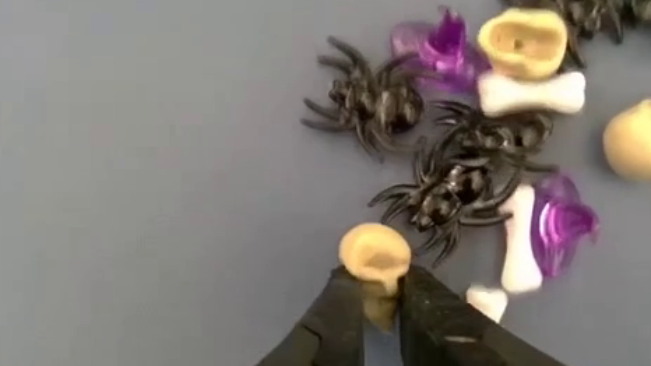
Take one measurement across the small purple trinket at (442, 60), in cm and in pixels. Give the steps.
True size ≈ 2.0 cm
Edges: (420, 21), (461, 93)
Apparent size = √((461 - 420)² + (93 - 21)²) = 83 px
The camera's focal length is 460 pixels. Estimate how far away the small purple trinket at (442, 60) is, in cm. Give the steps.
Distance = focal length · true size / apparent size = 460 · 2.0 / 83 = 11.1 cm
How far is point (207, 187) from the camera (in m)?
0.11
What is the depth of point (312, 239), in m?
0.11
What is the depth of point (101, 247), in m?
0.12
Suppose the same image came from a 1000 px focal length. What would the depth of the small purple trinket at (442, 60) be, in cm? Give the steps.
Distance = focal length · true size / apparent size = 1000 · 2.0 / 83 = 24.1 cm
